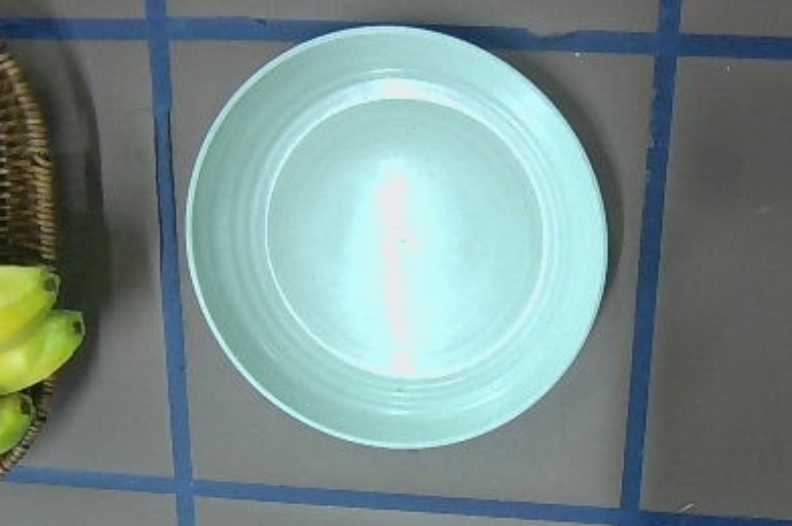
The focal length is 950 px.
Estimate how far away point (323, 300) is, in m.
0.466
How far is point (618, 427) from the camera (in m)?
0.480
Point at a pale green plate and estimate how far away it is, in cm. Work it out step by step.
Pixel: (396, 217)
Edge pixels: (397, 27), (397, 446)
Size in pixels = 446 - 27 = 419 px
True size ≈ 19.7 cm
Distance = focal length * true size / size in pixels = 950 * 19.7 / 419 = 44.7 cm
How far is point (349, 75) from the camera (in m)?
0.428
